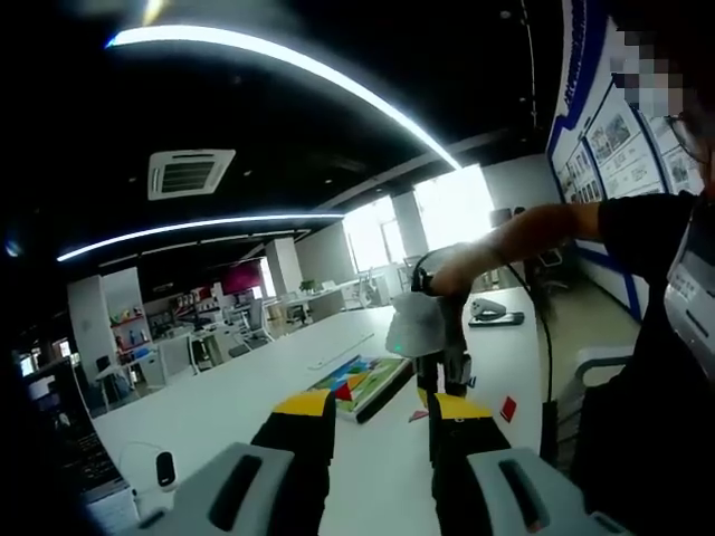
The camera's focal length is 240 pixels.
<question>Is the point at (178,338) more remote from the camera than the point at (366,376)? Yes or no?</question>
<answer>yes</answer>
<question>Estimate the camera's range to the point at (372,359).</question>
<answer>0.56 metres</answer>
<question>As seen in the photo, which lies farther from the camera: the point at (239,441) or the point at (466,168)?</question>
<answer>the point at (466,168)</answer>
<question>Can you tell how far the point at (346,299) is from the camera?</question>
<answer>4.78 metres</answer>
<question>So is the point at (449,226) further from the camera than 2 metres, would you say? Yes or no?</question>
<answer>yes</answer>
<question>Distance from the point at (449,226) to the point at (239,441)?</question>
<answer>4.57 metres</answer>
